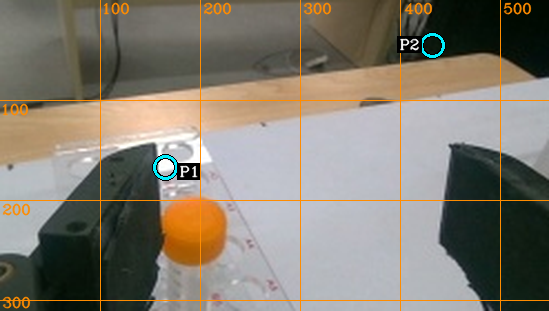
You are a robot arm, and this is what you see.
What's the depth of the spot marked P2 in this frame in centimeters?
152.6
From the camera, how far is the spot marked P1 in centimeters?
24.6
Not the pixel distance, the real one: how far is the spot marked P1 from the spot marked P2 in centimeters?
143.3
